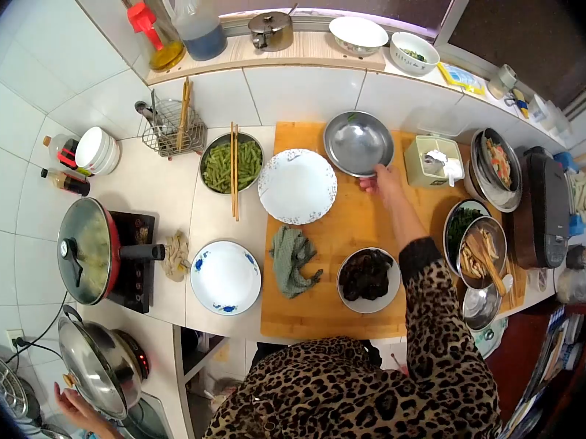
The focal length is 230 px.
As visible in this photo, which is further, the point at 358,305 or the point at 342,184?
the point at 342,184

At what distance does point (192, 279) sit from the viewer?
0.53 metres

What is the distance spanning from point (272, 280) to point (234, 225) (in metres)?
0.17

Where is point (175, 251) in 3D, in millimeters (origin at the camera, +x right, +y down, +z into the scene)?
(-315, 89, 546)

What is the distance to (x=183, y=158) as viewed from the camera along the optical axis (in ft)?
1.99

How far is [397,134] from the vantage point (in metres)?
0.54

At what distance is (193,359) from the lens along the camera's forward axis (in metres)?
0.75

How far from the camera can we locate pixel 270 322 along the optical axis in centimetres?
50.4

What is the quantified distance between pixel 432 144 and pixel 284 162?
1.280ft

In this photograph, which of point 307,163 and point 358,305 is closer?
point 358,305

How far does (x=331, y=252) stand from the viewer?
524 mm

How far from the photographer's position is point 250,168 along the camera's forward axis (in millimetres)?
541

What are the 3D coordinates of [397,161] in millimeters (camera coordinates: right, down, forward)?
(283, -154, 549)

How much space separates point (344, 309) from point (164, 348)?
54.7cm

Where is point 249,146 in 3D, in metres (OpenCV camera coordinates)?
(-0.110, -0.184, 0.544)

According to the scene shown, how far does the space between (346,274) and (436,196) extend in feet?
1.13

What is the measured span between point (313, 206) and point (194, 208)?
1.070 ft

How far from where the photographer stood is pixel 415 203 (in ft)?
1.77

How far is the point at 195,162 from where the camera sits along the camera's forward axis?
60.0 cm

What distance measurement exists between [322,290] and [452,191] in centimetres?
47.0
